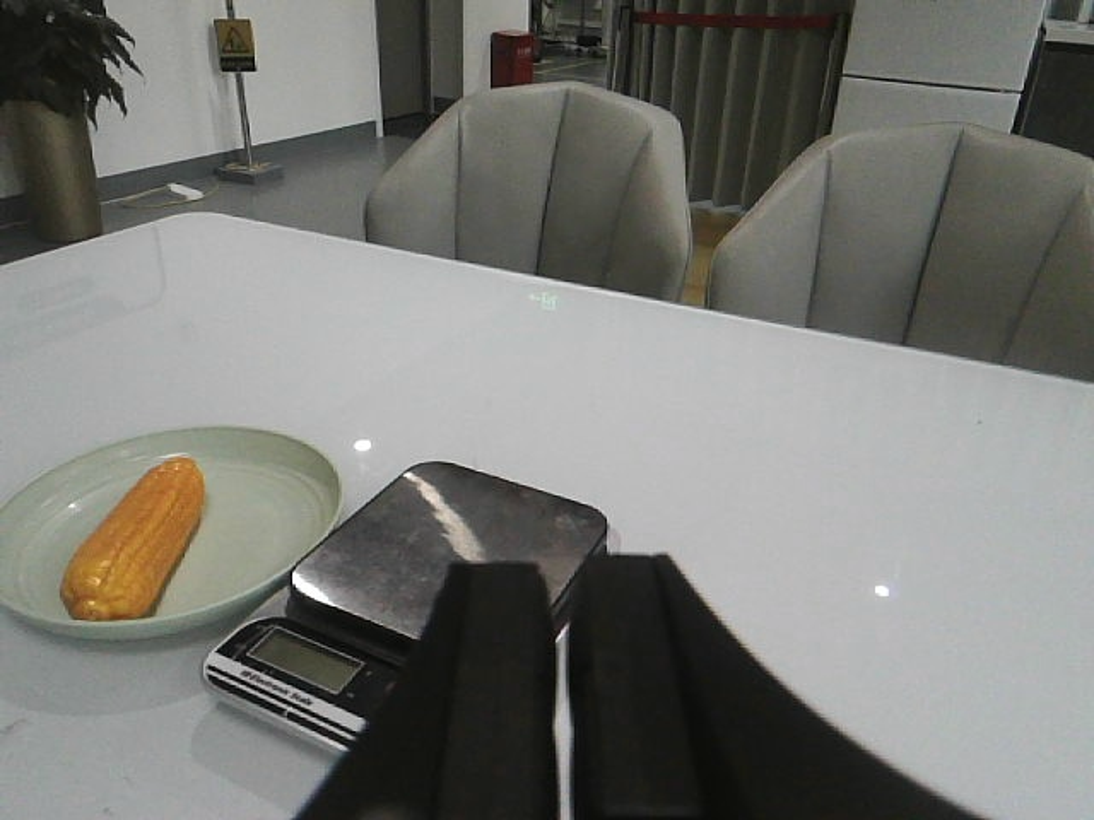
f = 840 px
Question: When adding a border on one side to centre the plate at (270,486), which side is left without a border, right or left?
1: left 2: right
Answer: 2

Question: If the image were rotated by two quarter turns, would the corn sit on the right or left?
1: left 2: right
Answer: 2

Question: Pulling the corn toward the side edge of the photo it's closest to: left or right?
1: left 2: right
Answer: 1

